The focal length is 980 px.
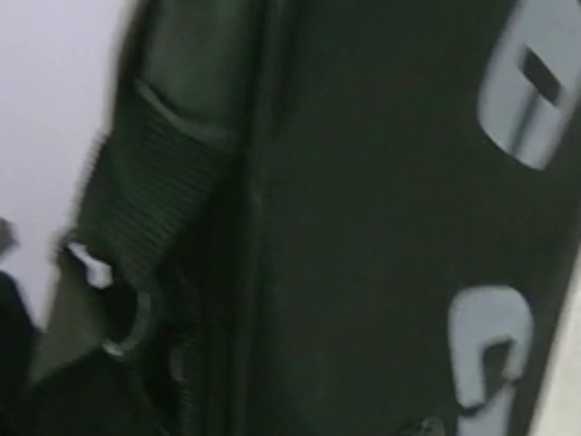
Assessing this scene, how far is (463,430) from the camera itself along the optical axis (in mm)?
247

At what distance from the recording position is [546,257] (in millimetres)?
242

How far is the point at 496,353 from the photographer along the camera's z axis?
24.4 cm

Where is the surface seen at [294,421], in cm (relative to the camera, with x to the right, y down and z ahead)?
(0.1, 4.5, 21.8)

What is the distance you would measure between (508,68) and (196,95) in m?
0.070

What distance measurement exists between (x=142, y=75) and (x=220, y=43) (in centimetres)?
1.7

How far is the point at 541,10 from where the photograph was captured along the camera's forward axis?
21.3 centimetres

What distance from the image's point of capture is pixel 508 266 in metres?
0.235

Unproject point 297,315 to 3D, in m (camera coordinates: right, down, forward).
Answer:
(0.002, 0.020, 0.208)

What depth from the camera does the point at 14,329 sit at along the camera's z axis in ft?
0.859

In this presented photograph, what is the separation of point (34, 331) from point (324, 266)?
0.308ft

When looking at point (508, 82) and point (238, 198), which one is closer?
point (238, 198)

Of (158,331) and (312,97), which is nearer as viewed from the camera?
(312,97)

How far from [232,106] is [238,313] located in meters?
0.042

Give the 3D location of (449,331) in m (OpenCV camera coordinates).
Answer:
(0.038, 0.027, 0.233)

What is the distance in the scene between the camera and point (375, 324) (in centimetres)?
21.9

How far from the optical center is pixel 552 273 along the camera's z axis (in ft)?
0.813

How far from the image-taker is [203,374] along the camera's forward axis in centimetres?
21.1

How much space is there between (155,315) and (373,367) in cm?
4.9

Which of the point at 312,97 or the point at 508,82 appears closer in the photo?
the point at 312,97

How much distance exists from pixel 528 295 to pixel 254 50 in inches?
3.98
